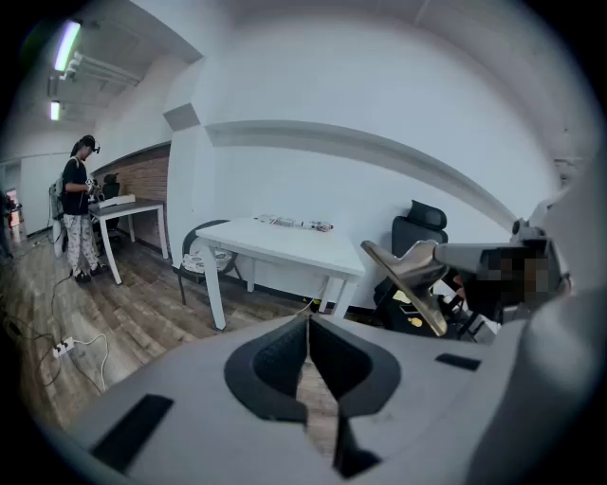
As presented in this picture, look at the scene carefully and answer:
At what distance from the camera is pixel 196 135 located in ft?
2.847

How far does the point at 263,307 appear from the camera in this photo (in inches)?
48.82

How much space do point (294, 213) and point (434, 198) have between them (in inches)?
47.02

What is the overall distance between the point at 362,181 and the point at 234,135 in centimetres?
115.5

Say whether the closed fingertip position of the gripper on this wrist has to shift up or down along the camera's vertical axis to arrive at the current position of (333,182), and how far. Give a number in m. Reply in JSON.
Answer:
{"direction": "up", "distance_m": 0.512}

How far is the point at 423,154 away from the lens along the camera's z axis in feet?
2.458

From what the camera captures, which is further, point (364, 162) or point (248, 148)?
point (248, 148)

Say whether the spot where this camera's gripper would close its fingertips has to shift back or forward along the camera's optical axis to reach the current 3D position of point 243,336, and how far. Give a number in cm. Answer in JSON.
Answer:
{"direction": "back", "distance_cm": 4.1}

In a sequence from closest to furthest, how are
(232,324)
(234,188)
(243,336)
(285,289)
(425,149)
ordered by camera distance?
(243,336) → (425,149) → (232,324) → (234,188) → (285,289)

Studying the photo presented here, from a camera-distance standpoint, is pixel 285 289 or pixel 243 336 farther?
pixel 285 289

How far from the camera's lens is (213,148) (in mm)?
1060

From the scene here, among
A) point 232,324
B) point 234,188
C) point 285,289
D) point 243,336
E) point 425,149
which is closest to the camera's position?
point 243,336

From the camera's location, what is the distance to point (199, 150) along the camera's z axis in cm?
93.6

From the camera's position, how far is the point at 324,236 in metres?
0.925

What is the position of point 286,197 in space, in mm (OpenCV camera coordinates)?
(-143, -363, 1115)

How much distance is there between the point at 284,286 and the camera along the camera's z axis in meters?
1.372

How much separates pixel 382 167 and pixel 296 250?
927 millimetres

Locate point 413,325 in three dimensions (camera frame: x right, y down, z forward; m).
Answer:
(0.666, 0.507, 0.673)

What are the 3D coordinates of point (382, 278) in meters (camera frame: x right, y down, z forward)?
(0.724, 0.340, 1.211)

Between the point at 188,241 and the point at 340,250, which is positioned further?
the point at 188,241

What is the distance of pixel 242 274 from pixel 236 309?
0.360m

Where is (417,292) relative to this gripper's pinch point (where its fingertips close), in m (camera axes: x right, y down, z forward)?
(0.147, 0.015, 0.050)

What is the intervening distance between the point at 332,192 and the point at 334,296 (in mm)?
937

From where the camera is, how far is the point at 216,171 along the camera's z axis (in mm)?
1129

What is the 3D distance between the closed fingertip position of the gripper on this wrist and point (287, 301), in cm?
138.3

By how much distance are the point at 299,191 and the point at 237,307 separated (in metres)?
1.148

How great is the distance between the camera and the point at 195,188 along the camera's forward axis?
3.379 ft
